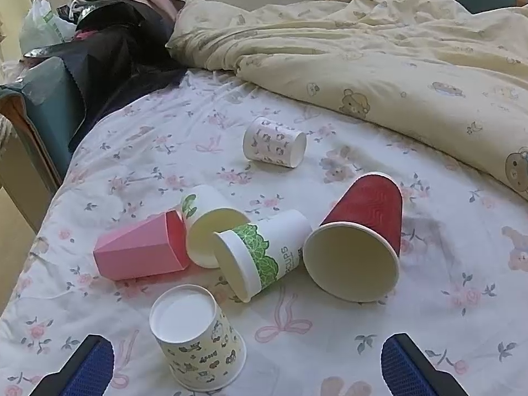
(1) With pixel rows counted downward from the top edge, which has the smaller row number, the small pink-patterned cup near [275, 142] or the red cup near [358, 240]?
Solution: the small pink-patterned cup
(2) If the two objects switched spots, which would shift right in the camera's view, the bear-print cup near [200, 345] or the red cup near [358, 240]?
Solution: the bear-print cup
(3) Scanning the photo from top to bottom, do you reach the small pink-patterned cup near [275, 142] after the pink cup near [142, 251]?
Solution: no
(4) Would a small pan to the right move the red cup near [358, 240] closer to the edge of the picture?
Solution: no
